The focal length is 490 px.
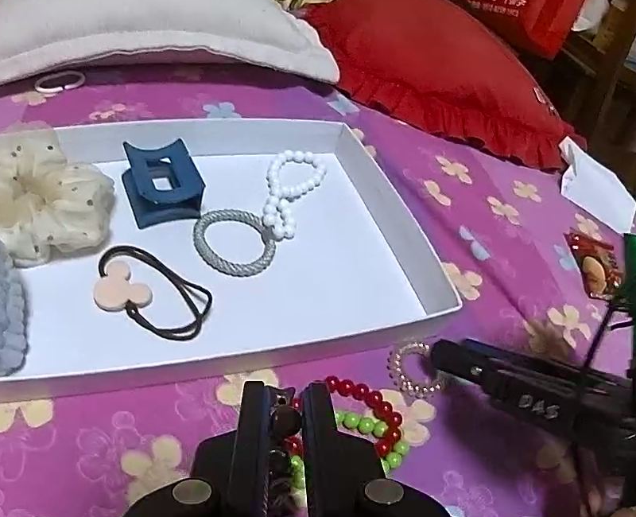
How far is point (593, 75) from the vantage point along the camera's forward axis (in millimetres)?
1025

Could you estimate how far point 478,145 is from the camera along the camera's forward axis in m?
0.54

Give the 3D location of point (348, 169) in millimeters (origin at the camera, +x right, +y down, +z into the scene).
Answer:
(27, -78, 425)

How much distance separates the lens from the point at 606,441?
17.6 cm

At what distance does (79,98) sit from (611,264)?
0.55 metres

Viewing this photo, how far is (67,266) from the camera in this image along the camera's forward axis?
0.28 m

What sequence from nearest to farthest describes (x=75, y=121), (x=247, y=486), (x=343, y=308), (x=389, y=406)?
(x=247, y=486) < (x=389, y=406) < (x=343, y=308) < (x=75, y=121)

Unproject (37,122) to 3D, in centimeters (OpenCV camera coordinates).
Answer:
(-24.9, -12.7, 37.9)

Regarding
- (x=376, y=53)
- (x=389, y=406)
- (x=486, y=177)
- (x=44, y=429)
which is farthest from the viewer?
(x=376, y=53)

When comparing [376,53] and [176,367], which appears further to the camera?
[376,53]

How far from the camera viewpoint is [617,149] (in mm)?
1247

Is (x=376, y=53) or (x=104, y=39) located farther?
(x=376, y=53)

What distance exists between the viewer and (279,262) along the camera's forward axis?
33.4 centimetres

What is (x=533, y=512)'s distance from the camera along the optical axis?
0.822 ft

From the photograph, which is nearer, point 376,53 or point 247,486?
point 247,486

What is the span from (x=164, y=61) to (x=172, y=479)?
413 mm

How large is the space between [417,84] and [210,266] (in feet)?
1.17

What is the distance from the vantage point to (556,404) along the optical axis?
0.20m

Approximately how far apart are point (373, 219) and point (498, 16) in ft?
3.33

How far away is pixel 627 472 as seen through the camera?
178 mm

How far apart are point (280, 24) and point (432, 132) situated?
0.669ft

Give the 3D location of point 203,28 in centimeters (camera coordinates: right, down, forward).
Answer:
(-11.0, -23.0, 44.1)

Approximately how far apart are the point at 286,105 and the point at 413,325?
29.0cm
